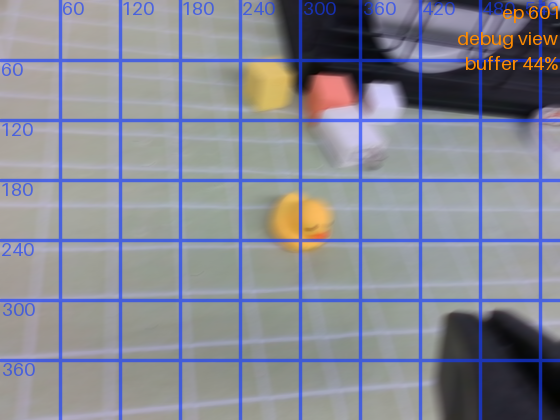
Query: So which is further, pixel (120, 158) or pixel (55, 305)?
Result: pixel (120, 158)
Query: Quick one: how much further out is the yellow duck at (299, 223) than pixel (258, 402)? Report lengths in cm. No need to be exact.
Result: 6 centimeters
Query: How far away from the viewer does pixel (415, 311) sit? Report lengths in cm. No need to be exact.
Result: 42 centimeters
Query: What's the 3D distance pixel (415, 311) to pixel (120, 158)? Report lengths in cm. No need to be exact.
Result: 27 centimeters
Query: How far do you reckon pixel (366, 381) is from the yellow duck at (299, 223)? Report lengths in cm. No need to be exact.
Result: 12 centimeters
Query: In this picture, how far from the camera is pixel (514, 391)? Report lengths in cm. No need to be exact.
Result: 8 centimeters
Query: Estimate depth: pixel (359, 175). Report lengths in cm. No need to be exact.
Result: 50 centimeters
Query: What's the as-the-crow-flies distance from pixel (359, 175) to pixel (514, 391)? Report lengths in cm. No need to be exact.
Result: 43 centimeters
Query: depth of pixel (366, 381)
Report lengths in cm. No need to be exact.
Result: 37 centimeters
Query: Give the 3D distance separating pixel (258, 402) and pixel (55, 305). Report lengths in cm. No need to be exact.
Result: 15 centimeters
